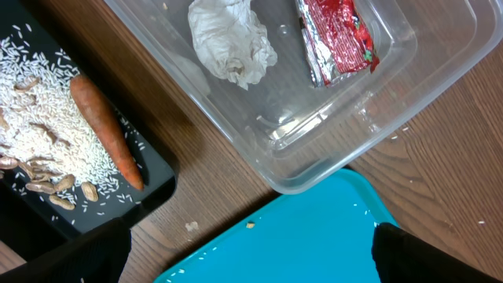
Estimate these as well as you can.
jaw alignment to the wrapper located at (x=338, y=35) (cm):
right by 7.4 / up by 5.9
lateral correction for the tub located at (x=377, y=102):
right
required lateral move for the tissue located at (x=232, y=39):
left
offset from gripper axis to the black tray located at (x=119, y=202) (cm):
left by 15.2 / down by 11.6
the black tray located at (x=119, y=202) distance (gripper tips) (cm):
24.8
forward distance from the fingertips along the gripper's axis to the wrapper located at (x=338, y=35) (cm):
16.6
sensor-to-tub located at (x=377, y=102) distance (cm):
27.2
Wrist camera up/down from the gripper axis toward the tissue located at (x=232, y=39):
up
